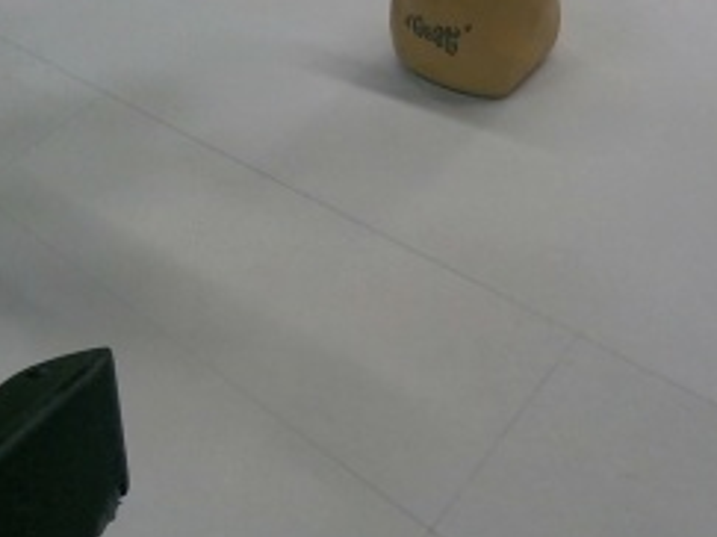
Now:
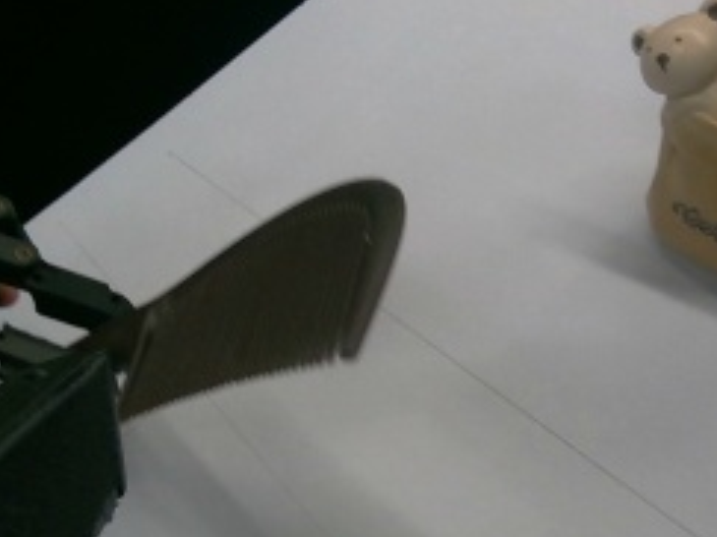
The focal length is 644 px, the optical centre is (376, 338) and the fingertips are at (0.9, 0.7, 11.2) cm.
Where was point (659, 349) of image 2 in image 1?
[397, 137]
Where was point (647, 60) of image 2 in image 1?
out of view
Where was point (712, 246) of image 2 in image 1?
[435, 52]
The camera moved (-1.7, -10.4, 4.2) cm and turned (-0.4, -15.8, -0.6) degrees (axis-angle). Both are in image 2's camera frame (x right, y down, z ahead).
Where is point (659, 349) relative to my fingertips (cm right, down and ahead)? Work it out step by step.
In image 1: (397, 137)
Lens distortion: small
Corrected for the turn = (397, 137) rotated by (0.4, 15.8, 0.6) degrees = (584, 123)
Shift in y = 123 - 349 = -226 px
Pixels from centre = 123 - 338 = -215 px
Depth = (focal length · move down - pixels from centre · move ahead) / shift = (644 · (-10.4) - (-215) · 4.2) / (-226) = (-6697.6 - (-903)) / (-226) = -5794.6 / (-226) = 25.6 cm
Right of the camera = (x - centre x) · depth / focal length = (659 - 376) · 25.6 / 644 = 11.2 cm
Down from the camera = (y - centre y) · depth / focal length = (349 - 338) · 25.6 / 644 = 0.4 cm
Offset = (right, down, depth) - fingertips = (11.2, 0.4, 25.6) - (0.9, 0.7, 11.2) = (10.3, -0.3, 14.4) cm
Between the fingers? no
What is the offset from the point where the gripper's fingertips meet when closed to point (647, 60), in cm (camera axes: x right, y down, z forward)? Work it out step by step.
In image 1: out of view, so can't triangulate
Estimated depth ≈ 21.2 cm
Right of the camera = (x - centre x) · depth / focal length = (647 - 376) · 21.2 / 644 = 8.9 cm
Down from the camera = (y - centre y) · depth / focal length = (60 - 338) · 21.2 / 644 = -9.2 cm
Offset = (right, down, depth) - fingertips = (8.9, -9.2, 21.2) - (0.9, 0.7, 11.2) = (8.0, -9.9, 10.0) cm
Between the fingers? no
